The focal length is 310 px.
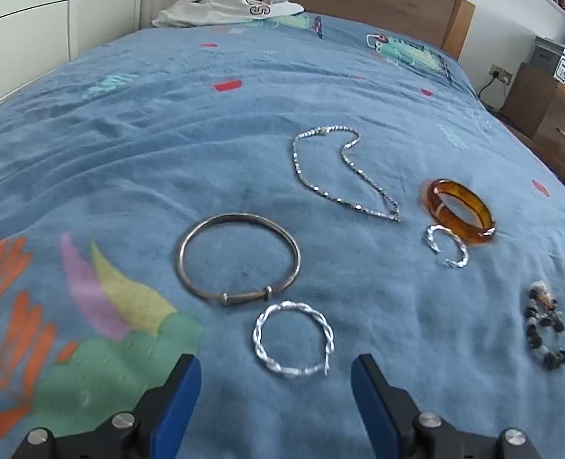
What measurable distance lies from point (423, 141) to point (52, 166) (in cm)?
40.6

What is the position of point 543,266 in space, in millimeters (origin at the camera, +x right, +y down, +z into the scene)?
(256, 23, 223)

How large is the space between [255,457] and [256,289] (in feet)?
0.28

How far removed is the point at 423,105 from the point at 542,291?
464 millimetres

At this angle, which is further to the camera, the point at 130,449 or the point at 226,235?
the point at 226,235

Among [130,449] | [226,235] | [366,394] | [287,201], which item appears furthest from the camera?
[287,201]

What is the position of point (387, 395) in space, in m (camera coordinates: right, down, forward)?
(0.032, 0.049, 0.080)

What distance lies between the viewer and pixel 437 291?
18.0 cm

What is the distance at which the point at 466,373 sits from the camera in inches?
5.56

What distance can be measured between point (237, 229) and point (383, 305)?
0.322ft

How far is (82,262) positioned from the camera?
0.15 m

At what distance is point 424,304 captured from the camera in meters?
0.17

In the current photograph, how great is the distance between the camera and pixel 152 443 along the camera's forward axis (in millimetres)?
59

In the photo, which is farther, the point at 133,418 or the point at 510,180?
the point at 510,180

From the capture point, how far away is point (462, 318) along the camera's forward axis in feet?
0.55

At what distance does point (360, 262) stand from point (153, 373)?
0.13m

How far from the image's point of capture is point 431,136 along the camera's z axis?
39.4 centimetres

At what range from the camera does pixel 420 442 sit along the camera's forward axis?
0.197ft

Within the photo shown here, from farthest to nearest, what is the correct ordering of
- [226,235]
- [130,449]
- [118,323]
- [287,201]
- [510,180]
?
1. [510,180]
2. [287,201]
3. [226,235]
4. [118,323]
5. [130,449]

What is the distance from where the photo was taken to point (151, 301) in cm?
14.4

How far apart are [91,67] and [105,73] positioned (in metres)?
0.10

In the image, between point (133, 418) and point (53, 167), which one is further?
point (53, 167)

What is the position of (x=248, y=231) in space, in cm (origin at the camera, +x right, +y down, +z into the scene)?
(-2.1, 0.1, 19.0)
